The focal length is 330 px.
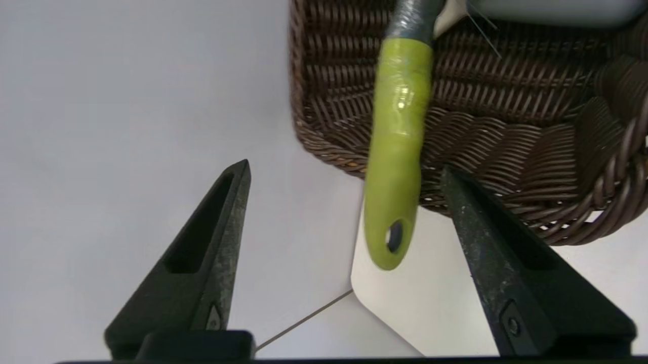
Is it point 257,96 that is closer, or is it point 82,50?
point 82,50

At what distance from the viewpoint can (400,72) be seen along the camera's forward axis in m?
0.178

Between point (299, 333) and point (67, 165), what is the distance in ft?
0.892

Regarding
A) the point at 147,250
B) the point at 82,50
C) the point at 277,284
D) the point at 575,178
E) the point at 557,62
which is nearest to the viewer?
the point at 575,178

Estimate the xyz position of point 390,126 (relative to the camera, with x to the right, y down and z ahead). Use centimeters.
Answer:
(3.7, -3.2, 17.8)

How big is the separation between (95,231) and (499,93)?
11.07 inches

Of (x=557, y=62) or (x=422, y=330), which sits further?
(x=422, y=330)

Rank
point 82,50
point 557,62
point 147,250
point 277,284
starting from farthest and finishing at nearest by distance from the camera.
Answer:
point 277,284 > point 147,250 > point 557,62 > point 82,50

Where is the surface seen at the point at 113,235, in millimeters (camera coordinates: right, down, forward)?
(-140, 35, 216)

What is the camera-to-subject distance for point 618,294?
0.209m

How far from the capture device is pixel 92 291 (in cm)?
22.2

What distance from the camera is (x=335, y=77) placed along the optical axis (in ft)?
0.797

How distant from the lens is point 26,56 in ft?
0.522

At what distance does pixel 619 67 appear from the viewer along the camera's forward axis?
0.495ft

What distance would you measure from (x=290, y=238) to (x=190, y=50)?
18.7cm

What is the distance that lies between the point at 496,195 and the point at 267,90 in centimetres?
17.0

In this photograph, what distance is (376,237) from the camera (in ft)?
0.607

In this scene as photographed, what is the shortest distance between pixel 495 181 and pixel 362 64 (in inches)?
5.33

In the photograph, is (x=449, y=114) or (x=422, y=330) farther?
(x=422, y=330)

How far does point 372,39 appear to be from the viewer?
24.4 cm

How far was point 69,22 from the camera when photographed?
0.535 feet

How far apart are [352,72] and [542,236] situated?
16.9cm

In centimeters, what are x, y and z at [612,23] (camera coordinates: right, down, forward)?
(12.7, -7.1, 14.2)
